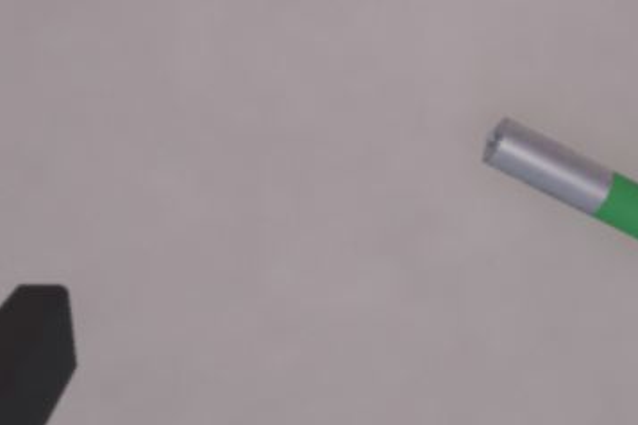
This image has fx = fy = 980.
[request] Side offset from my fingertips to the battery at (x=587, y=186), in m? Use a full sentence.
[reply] Seen from the wrist camera, the battery at (x=587, y=186) is offset from the fingertips by 0.043 m right.
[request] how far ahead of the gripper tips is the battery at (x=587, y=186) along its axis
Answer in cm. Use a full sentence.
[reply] Depth-wise, along the approach, the battery at (x=587, y=186) lies in front of the fingers by 7.6 cm.
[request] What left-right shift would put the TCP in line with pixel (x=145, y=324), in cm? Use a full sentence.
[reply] To be in line with pixel (x=145, y=324), the fingertips should slide 4.8 cm left.
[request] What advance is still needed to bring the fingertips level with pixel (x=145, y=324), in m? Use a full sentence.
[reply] The fingertips would draw even with pixel (x=145, y=324) after a forward move of 0.076 m.
